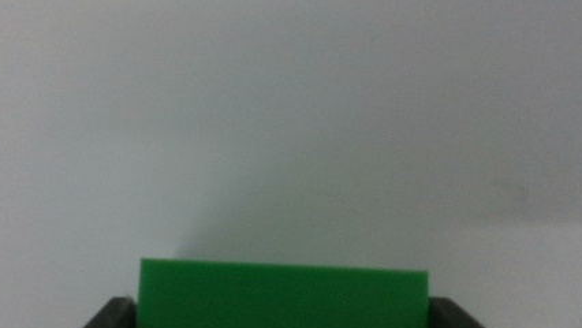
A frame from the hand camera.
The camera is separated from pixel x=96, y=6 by 169 mm.
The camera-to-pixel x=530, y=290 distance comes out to 168 mm.
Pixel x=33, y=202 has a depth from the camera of 154 mm.
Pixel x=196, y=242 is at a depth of 158 mm.
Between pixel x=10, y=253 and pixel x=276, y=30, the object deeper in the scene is pixel x=276, y=30.
